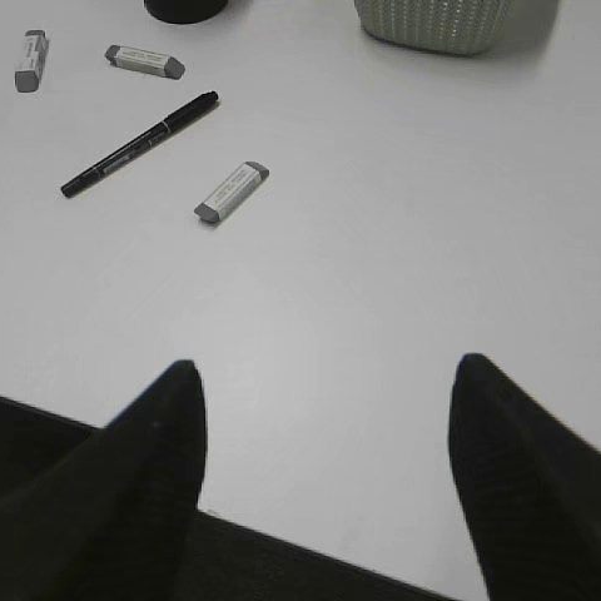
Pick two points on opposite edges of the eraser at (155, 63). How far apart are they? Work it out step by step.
True size ≈ 6.6 cm
Edges: (105, 53), (184, 70)
Apparent size = sqrt((184 - 105)^2 + (70 - 53)^2) = 81 px
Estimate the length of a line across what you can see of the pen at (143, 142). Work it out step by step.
True size ≈ 13.7 cm
Edges: (64, 195), (217, 94)
Apparent size = sqrt((217 - 64)^2 + (195 - 94)^2) = 183 px
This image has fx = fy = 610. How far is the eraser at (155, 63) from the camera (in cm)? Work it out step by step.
Distance = focal length * true size / apparent size = 610 * 6.6 / 81 = 49.7 cm
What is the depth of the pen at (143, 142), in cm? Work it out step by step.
Distance = focal length * true size / apparent size = 610 * 13.7 / 183 = 45.7 cm
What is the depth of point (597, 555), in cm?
6.2
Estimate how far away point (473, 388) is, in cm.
10.4
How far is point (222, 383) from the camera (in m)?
0.363
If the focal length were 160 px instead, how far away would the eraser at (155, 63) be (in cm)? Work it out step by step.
Distance = focal length * true size / apparent size = 160 * 6.6 / 81 = 13.0 cm
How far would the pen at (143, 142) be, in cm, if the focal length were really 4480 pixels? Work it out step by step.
Distance = focal length * true size / apparent size = 4480 * 13.7 / 183 = 335.4 cm
